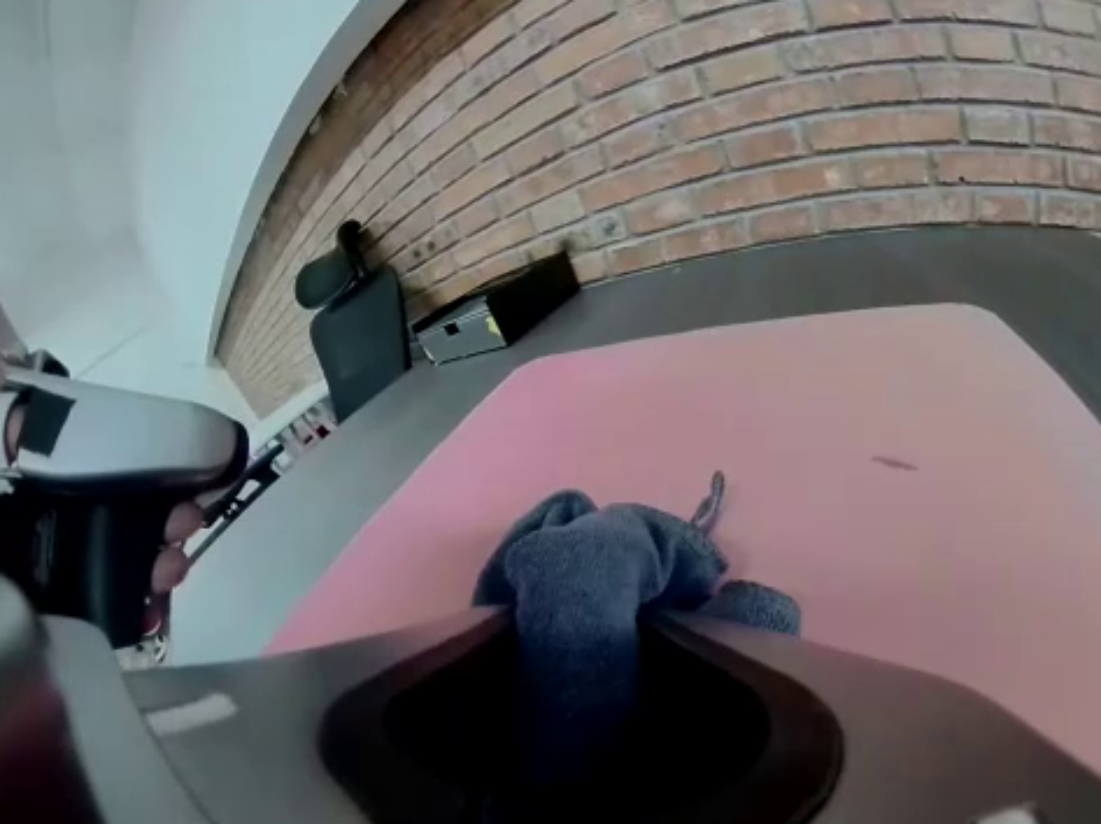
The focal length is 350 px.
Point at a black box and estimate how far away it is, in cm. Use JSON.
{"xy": [494, 317], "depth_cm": 48.1}
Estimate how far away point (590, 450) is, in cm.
21.6
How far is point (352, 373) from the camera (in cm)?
90.1
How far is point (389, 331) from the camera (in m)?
0.769
